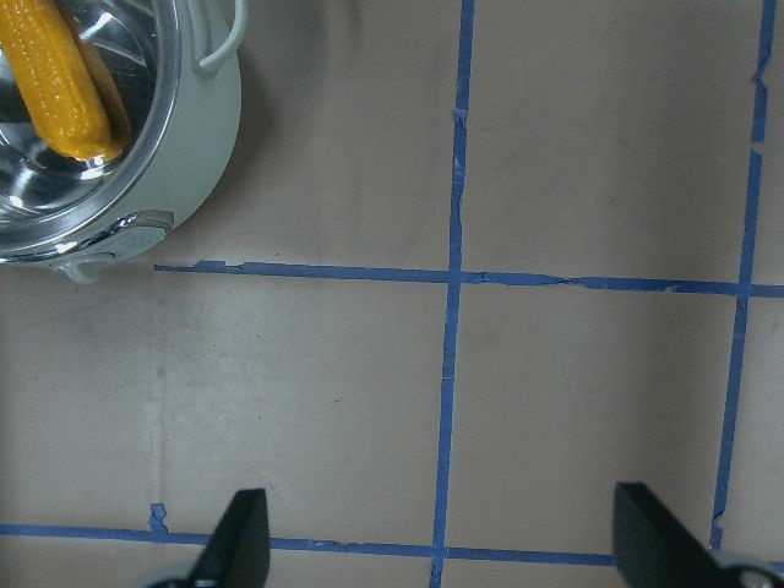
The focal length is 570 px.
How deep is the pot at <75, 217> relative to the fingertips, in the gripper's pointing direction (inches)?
7.3 inches

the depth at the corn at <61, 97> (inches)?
14.6 inches

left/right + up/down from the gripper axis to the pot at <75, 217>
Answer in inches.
8.0 inches left / 3.4 inches up

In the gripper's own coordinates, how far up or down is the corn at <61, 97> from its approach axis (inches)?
6.6 inches up

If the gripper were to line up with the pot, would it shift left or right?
left

